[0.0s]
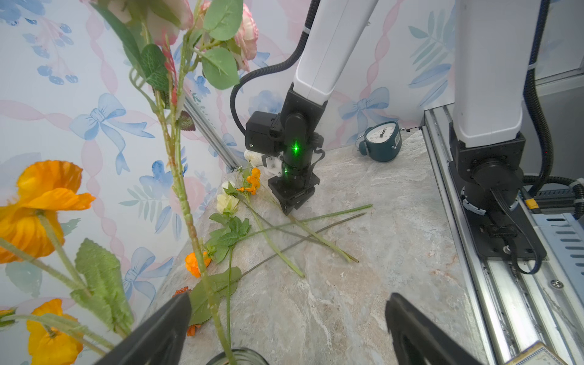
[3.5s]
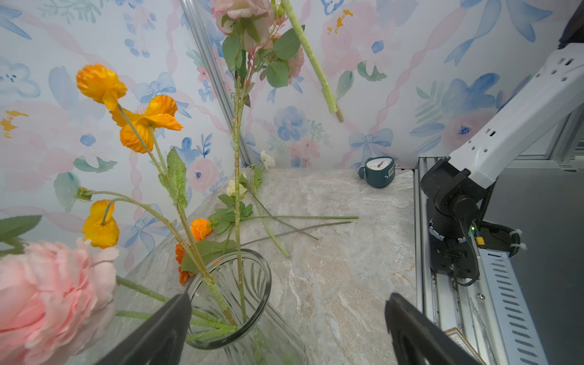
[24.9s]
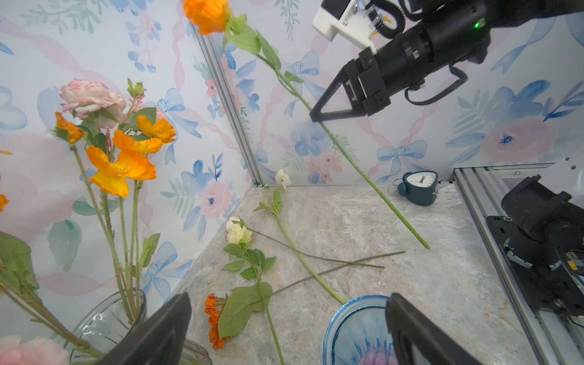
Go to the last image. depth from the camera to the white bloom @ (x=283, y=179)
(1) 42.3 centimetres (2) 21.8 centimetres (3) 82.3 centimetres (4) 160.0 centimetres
3
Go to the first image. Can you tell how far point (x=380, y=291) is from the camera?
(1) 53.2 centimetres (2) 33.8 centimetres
2
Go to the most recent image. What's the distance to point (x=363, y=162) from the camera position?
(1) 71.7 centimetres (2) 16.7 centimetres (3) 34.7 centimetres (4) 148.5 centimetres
1
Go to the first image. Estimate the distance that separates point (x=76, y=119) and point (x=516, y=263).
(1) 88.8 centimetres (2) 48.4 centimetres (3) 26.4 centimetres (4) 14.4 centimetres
1
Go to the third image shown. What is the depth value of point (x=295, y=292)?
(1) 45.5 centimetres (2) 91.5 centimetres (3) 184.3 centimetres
1
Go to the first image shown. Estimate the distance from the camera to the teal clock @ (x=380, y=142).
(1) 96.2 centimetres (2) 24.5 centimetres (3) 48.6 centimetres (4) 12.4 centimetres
3
